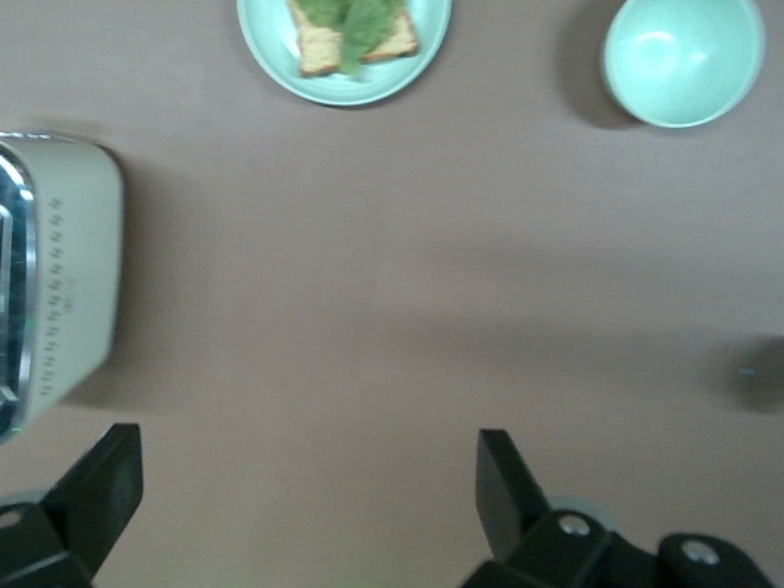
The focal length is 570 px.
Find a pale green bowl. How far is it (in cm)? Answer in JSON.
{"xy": [686, 40], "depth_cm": 54.2}
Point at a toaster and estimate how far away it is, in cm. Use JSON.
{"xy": [12, 212], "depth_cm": 41.9}
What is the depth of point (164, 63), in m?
0.573
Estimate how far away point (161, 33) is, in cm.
56.8
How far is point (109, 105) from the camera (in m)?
0.581
